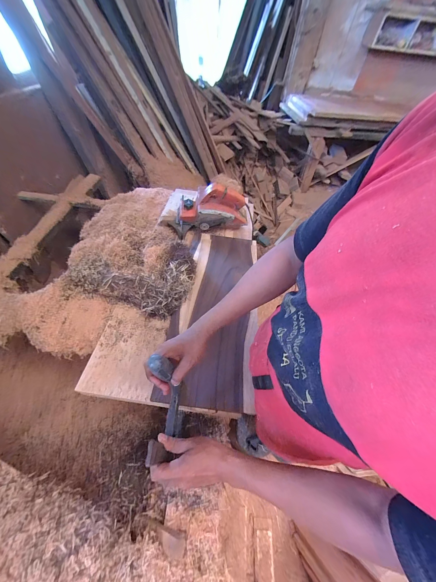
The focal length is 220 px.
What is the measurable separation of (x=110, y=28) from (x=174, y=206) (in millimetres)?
1611

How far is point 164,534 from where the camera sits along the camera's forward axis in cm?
49.7

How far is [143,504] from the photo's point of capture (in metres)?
0.584

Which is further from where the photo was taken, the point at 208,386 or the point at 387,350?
the point at 208,386

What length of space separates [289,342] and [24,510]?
0.691 m

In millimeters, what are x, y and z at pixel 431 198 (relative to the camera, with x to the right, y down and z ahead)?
(165, -71, 173)

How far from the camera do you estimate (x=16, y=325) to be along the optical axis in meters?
0.721

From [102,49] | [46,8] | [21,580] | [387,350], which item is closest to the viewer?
[387,350]

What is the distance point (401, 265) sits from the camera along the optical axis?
0.175m

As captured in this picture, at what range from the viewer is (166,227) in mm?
961

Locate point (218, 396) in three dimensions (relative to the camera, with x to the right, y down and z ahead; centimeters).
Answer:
(0.1, 26.7, 56.6)

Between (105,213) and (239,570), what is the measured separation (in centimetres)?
163.0

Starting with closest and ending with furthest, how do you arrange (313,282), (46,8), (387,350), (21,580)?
1. (387,350)
2. (313,282)
3. (21,580)
4. (46,8)

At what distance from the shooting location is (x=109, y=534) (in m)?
0.474

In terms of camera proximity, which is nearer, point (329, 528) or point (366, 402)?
point (366, 402)

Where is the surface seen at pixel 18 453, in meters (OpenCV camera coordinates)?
(-0.947, 0.768, 1.057)

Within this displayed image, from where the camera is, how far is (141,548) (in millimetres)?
476

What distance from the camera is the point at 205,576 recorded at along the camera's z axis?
461 mm

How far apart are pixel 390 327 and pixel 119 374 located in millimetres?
593

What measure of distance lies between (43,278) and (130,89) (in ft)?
4.974

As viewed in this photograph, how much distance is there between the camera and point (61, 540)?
0.458m

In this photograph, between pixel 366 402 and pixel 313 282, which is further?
pixel 313 282

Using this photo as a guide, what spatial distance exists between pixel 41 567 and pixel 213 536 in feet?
1.123
